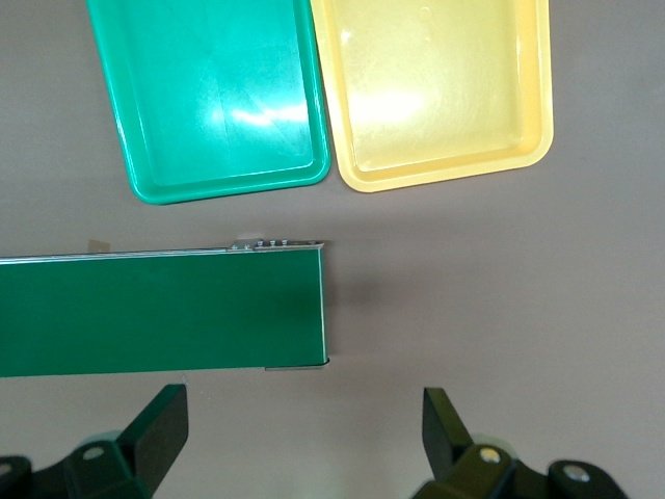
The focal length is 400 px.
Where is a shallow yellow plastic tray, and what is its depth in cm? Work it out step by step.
Pixel: (437, 83)
Edges: (328, 96), (550, 88)
Size in the image = √((550 - 328)² + (96 - 88)²) = 222 px
True size ≈ 26.4 cm
Depth = focal length · true size / size in the image = 400 · 26.4 / 222 = 47.6 cm
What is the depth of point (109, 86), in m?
0.47
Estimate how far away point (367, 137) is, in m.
0.51
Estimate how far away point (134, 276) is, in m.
0.48
